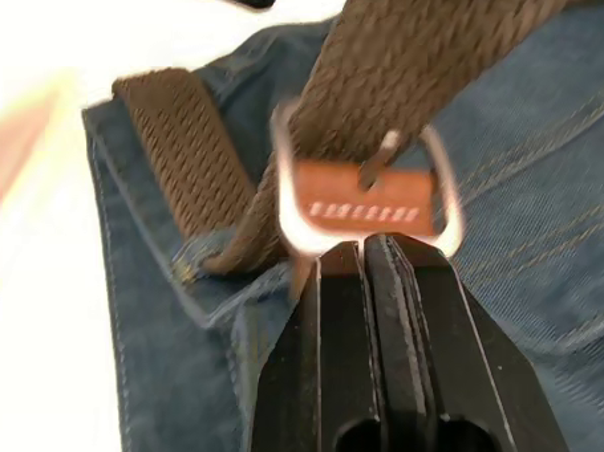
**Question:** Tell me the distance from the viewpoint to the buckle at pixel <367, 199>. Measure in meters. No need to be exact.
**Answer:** 0.11

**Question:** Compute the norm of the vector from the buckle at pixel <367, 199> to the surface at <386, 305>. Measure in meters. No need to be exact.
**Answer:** 0.05

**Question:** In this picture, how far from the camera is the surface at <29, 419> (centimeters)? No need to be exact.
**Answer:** 21

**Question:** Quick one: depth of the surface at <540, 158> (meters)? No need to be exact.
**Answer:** 0.20

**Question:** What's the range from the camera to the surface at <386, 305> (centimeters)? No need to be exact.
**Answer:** 7

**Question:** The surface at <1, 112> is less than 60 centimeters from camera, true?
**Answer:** yes

